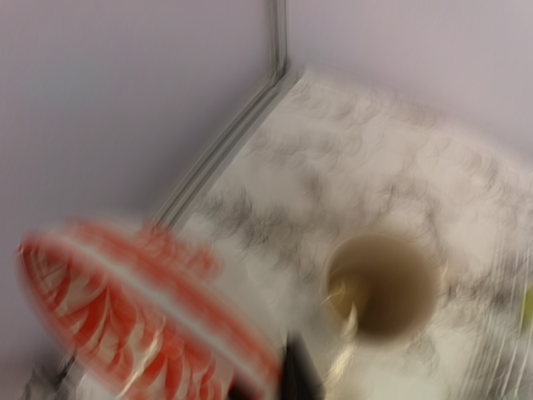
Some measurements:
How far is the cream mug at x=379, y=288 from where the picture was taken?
~27.5 cm.
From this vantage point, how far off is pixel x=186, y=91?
~37.8 cm.
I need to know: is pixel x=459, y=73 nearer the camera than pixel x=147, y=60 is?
No.
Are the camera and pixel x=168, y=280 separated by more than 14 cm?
No.
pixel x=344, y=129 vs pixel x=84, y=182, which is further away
Pixel x=344, y=129.
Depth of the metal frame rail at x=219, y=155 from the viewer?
~44.0 cm.
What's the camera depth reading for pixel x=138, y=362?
~11.9 cm.
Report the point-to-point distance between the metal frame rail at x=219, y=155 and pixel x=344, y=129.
~20.8 cm.
